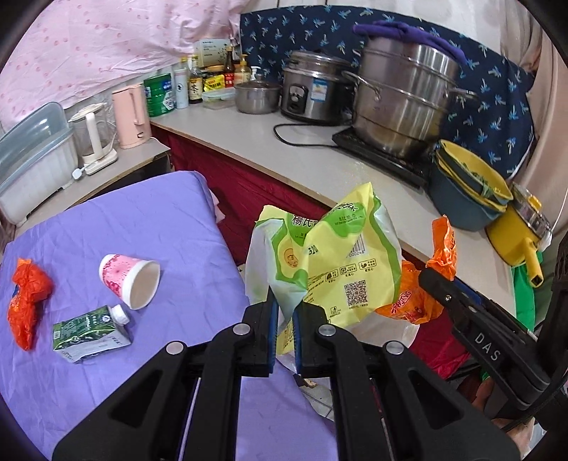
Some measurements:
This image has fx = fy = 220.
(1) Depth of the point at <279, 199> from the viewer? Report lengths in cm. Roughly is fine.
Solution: around 58cm
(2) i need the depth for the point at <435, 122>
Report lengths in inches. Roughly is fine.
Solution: around 16in
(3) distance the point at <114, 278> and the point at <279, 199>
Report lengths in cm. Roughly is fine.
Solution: around 44cm
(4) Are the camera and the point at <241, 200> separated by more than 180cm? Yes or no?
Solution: no
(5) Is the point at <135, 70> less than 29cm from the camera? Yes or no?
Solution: no
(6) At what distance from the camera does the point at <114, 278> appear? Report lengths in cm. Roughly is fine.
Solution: around 23cm
